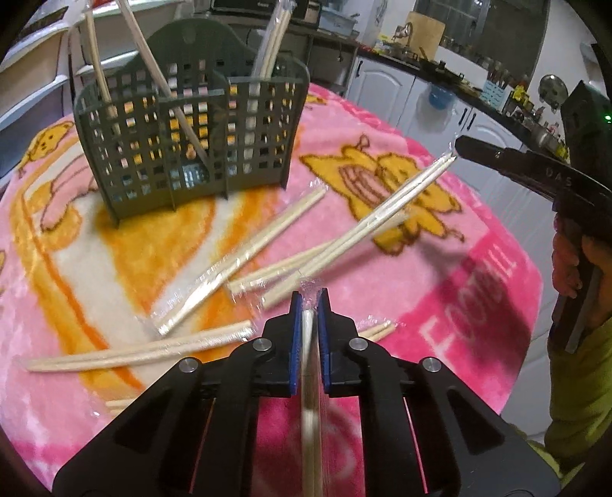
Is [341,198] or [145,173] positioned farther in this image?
[341,198]

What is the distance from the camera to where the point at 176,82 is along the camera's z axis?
0.151 meters

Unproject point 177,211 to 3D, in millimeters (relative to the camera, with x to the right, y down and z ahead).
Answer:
(-111, -32, 181)

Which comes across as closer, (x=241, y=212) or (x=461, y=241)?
(x=241, y=212)

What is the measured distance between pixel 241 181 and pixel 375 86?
1576mm

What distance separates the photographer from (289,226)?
0.197 m

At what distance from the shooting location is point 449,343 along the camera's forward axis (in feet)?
0.496

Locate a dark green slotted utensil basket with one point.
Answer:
[191, 141]

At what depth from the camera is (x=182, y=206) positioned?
186 mm

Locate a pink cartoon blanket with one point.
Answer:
(440, 306)

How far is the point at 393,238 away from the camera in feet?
0.702

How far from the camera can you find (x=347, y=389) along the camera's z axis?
0.213 feet

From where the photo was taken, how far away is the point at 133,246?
5.89 inches

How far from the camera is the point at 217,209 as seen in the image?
19.2 cm

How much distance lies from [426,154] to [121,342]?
50.5cm

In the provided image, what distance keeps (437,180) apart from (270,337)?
362 mm

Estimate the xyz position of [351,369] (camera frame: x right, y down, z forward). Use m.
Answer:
(0.015, 0.040, 0.069)

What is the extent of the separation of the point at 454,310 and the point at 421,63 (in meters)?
1.620
